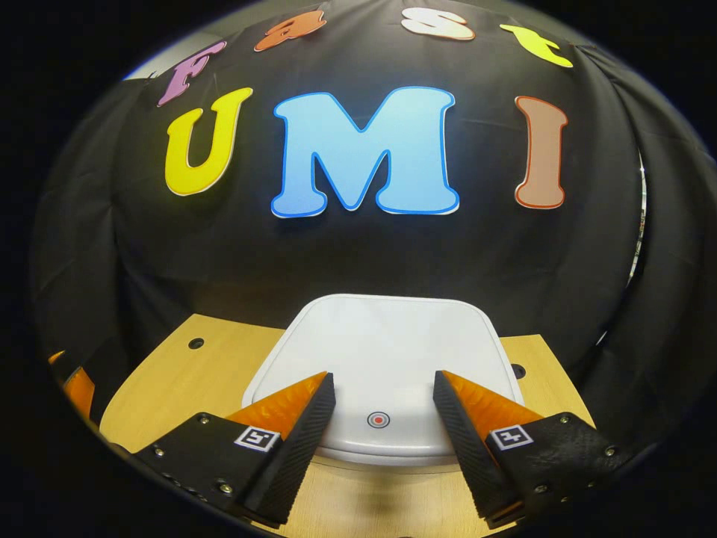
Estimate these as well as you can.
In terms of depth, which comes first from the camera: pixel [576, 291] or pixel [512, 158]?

pixel [512, 158]

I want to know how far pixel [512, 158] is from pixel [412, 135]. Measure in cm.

19.8

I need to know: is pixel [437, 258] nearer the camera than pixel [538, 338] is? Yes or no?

yes

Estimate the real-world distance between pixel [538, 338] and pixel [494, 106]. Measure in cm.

67.7

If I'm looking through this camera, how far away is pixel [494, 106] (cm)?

29.9

